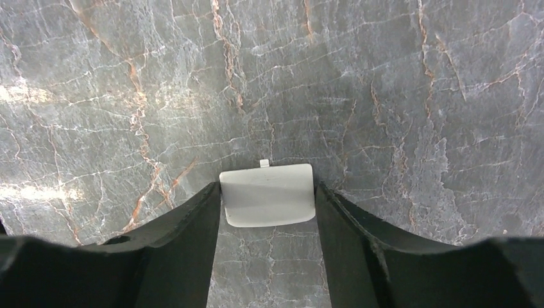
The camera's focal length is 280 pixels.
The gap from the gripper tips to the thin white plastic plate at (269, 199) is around 0.3 in.
